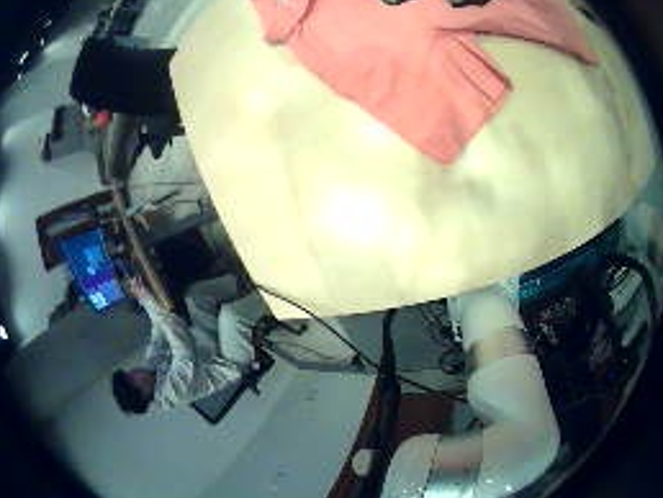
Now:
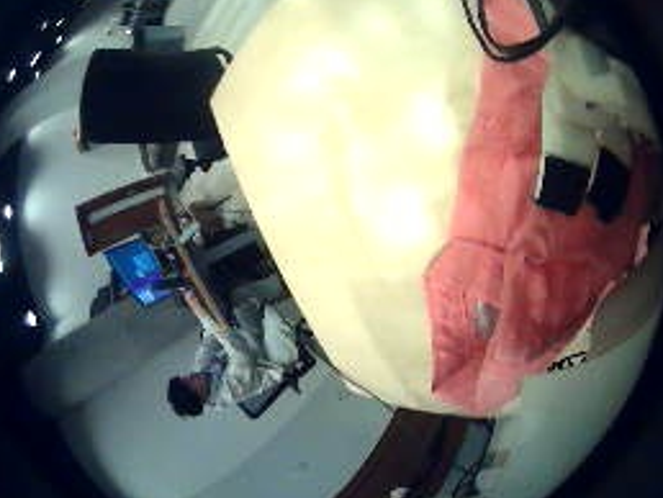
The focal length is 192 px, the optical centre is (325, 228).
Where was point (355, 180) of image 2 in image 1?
[242, 61]
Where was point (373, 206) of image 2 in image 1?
[251, 69]
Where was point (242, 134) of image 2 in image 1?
[185, 71]
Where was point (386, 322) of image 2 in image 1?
[271, 161]
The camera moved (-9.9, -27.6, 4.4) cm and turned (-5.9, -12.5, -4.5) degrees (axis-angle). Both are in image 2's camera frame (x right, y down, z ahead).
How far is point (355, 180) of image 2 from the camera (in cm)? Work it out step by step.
In image 1: (242, 61)
Lens distortion: too large to triangulate
Depth by eye ≈ 19.7 cm
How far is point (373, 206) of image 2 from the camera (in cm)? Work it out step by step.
In image 1: (251, 69)
Lens distortion: too large to triangulate
Depth by eye ≈ 19.6 cm
